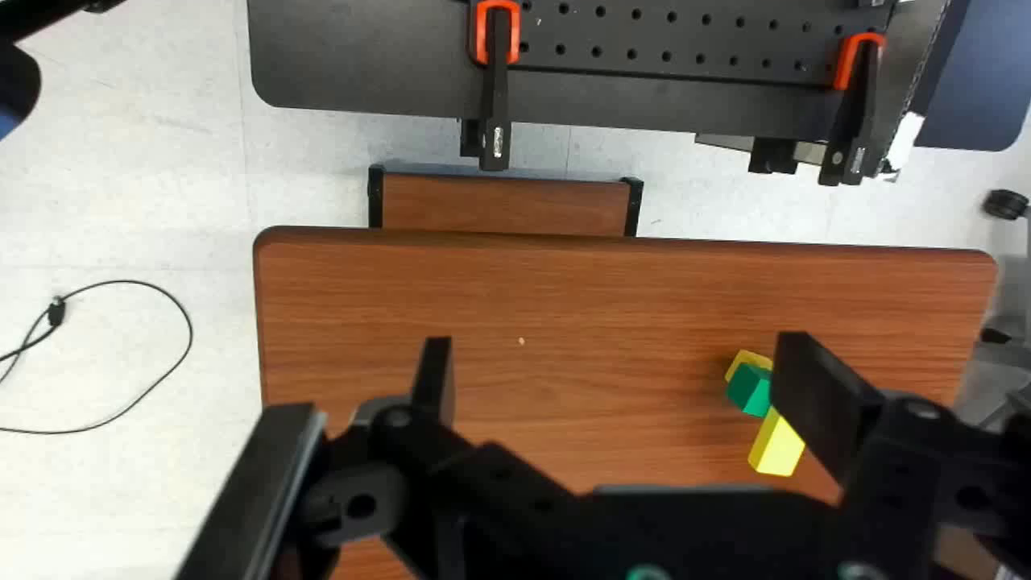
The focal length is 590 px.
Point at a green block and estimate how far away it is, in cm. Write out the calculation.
Position in the image: (750, 381)
Edges: (744, 411), (758, 367)
Apparent size = √((758 - 744)² + (411 - 367)²) = 46 px
Physical size ≈ 3.5 cm
Depth = focal length · physical size / apparent size = 590 · 3.5 / 46 = 44.9 cm
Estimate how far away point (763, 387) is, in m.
0.436
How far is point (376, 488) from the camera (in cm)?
11.1
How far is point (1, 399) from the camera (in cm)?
116.7
